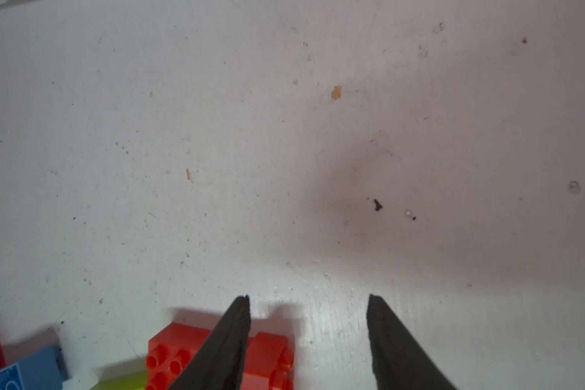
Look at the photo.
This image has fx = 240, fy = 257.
(1) I'd like the distance from the camera to the stud-up red lego at pixel (174,345).
Solution: ~0.145 meters.
(2) How far am I from the blue brick at pixel (34,374), measured at the fingertips?
Solution: ~0.218 meters.
(3) To point the jaws dead-on at the stud-up red lego at pixel (174,345), how much should they move horizontally and vertically in the tool frame?
Solution: Left: 0.076 meters and down: 0.065 meters.
